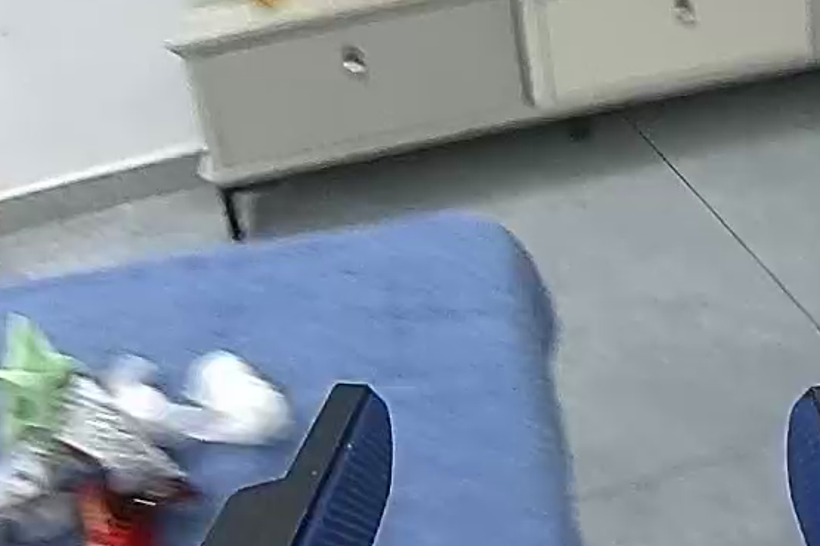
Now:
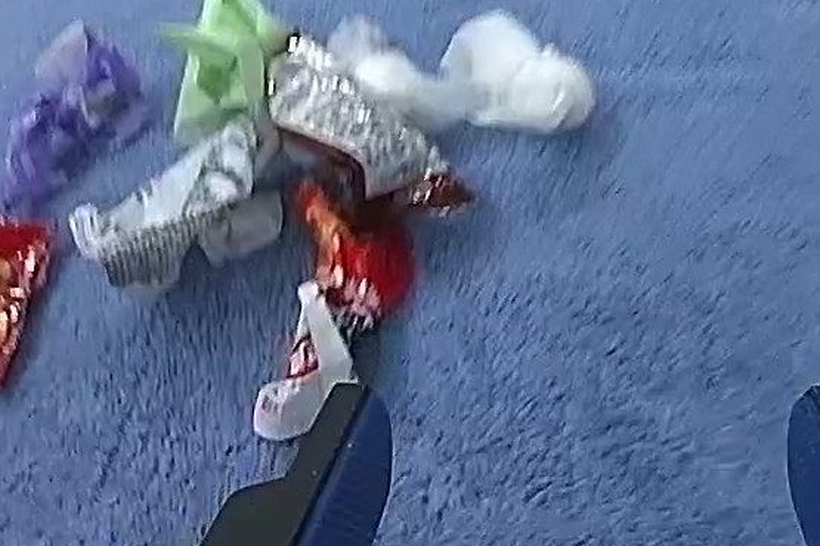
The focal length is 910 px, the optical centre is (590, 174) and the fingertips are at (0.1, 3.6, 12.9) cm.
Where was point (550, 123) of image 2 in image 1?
[256, 438]
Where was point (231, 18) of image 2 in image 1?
[30, 361]
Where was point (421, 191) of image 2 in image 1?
[160, 491]
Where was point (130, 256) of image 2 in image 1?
out of view
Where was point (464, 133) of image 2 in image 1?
[198, 447]
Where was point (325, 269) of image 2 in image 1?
out of view
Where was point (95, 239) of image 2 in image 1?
out of view
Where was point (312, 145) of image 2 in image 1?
[88, 458]
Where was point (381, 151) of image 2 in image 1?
[134, 463]
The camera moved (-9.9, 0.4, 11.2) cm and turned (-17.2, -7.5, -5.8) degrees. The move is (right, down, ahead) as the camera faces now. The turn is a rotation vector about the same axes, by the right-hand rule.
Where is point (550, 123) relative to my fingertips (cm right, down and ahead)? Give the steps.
Same point in image 1: (256, 438)
Lens distortion: too large to triangulate
Depth by eye ≈ 33.6 cm
Right of the camera = (x - centre x) × depth / focal length = (550 - 590) × 33.6 / 910 = -1.5 cm
Down from the camera = (y - centre y) × depth / focal length = (123 - 174) × 33.6 / 910 = -1.9 cm
From the fingertips = (right, down, depth) - fingertips = (-1.5, -1.9, 33.6) - (0.1, 3.6, 12.9) = (-1.6, -5.5, 20.7) cm
Between the fingers? no
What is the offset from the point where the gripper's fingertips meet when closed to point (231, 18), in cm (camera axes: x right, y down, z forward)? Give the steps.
Same point in image 1: (30, 361)
Lens distortion: too large to triangulate
Depth by eye ≈ 33.3 cm
Right of the camera ≈ -14.1 cm
Down from the camera ≈ -6.1 cm
From the fingertips = (right, down, depth) - fingertips = (-14.1, -6.1, 33.3) - (0.1, 3.6, 12.9) = (-14.2, -9.7, 20.4) cm
Between the fingers? no
